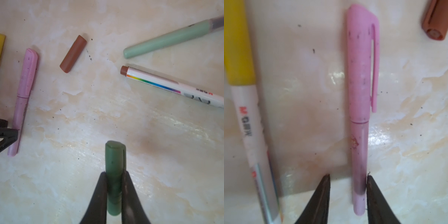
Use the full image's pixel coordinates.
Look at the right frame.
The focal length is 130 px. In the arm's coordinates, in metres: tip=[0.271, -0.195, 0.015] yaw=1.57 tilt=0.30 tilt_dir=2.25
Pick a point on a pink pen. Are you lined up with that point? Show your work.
Pink pen: at (360, 147)
Going straight down, the gripper lands at: (345, 176)
Gap right in the image ≈ 0.008 m
Gap up in the image ≈ 0.029 m
Image right, in the arm's axes = (cos(yaw), sin(yaw)) = (cos(1.57), sin(1.57)) = (0.001, 1.000)
Image up, in the arm's axes = (-sin(yaw), cos(yaw)) = (-1.000, 0.001)
Move = gap right × image right + gap up × image up = 0.008 × (0.001, 1.000) + 0.029 × (-1.000, 0.001) = (-0.029, 0.008) m
Target = tip + move = (0.271, -0.195) + (-0.029, 0.008) = (0.242, -0.187) m
Distance to move = √((-0.029)² + 0.008²) = 0.030 m
Lined up (within 0.02 m)? 0.030 ≥ 0.02, so no
